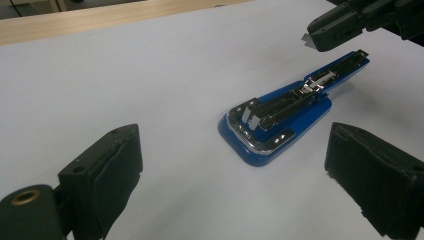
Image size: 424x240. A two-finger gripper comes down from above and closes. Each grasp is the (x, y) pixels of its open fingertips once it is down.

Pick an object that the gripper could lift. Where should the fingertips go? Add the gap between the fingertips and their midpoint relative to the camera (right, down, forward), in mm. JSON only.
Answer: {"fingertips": [[288, 86], [331, 122]], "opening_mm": 61, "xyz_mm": [106, -19, 238]}

